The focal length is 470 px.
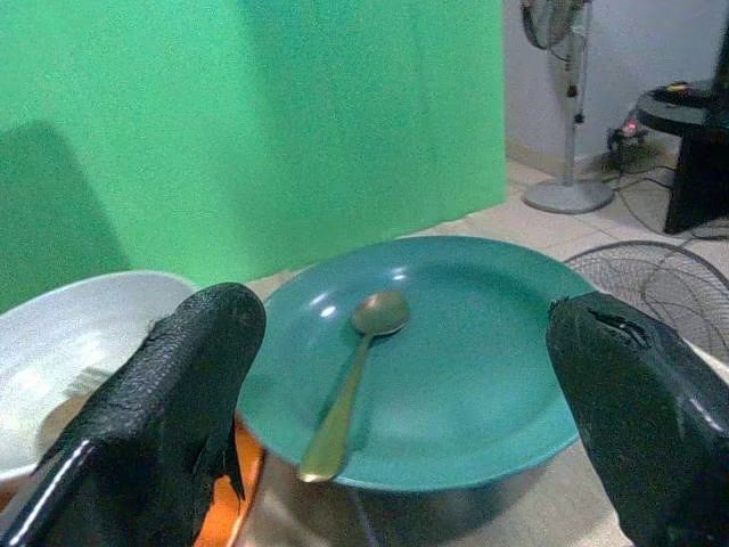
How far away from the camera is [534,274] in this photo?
31.5cm

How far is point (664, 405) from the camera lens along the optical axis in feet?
0.218

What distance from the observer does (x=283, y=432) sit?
0.778 ft

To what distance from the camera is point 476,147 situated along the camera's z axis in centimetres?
44.8

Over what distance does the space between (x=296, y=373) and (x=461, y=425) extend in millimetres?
105

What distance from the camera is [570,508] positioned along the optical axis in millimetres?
219

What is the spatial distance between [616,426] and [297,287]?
29.1 centimetres

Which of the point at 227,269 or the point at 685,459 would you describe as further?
the point at 227,269

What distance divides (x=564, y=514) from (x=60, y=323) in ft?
1.069

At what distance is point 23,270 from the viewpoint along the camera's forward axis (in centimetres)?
36.4

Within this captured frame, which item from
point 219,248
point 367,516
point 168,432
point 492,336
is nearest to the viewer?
point 168,432

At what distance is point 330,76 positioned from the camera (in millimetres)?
370

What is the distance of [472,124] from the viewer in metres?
0.434

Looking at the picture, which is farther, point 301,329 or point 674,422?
point 301,329

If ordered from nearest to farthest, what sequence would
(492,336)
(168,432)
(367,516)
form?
(168,432) → (367,516) → (492,336)

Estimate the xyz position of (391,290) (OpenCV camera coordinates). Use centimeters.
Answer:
(1.7, 1.2, 36.5)

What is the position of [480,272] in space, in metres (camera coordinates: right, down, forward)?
(0.082, -0.001, 0.346)

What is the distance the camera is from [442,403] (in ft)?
0.873

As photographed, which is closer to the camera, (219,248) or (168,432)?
(168,432)

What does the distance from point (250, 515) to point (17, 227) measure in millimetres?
284

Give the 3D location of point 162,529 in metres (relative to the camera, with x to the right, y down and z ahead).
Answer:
(-0.029, 0.036, 0.065)

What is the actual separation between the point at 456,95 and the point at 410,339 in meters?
0.231

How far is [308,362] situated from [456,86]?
0.901ft
